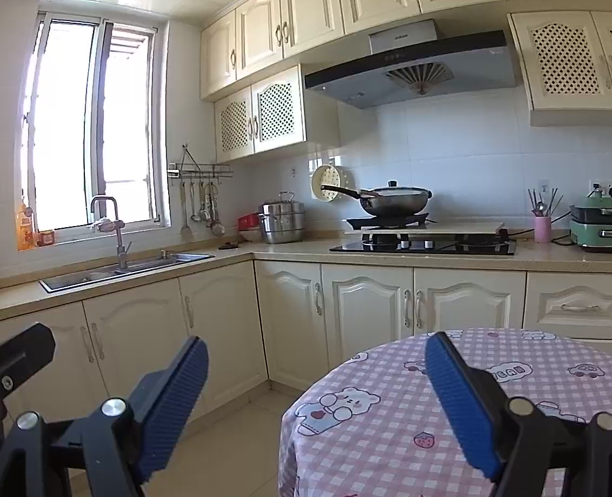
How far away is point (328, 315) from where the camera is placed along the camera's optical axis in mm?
1411

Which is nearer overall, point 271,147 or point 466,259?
point 466,259

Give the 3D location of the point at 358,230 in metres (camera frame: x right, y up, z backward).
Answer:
(0.222, 0.076, -1.413)

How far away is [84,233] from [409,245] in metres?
1.620

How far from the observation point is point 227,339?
1.508m

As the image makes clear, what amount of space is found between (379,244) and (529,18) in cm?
122.7

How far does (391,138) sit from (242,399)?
159.4 cm

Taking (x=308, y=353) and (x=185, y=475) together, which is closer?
(x=185, y=475)

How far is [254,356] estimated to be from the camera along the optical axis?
164.8 centimetres

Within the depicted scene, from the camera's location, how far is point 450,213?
5.118 ft

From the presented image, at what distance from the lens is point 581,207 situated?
34.59 inches

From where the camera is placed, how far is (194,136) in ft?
6.506

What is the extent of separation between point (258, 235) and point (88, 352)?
4.347 feet

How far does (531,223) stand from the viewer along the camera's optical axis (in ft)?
4.285

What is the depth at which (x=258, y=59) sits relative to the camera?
5.368 ft

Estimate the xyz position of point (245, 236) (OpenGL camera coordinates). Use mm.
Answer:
(-408, 80, -2216)

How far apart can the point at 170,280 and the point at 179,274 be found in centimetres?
5.1

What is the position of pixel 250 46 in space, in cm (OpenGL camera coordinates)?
(-32.8, 117.1, -166.1)

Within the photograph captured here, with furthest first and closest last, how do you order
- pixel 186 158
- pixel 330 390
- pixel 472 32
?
pixel 186 158
pixel 472 32
pixel 330 390

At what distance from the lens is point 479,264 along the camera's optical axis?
3.242 feet

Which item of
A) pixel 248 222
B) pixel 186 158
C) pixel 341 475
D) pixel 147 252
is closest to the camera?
pixel 341 475

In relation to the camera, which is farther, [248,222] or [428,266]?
[248,222]

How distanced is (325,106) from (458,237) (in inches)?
41.30
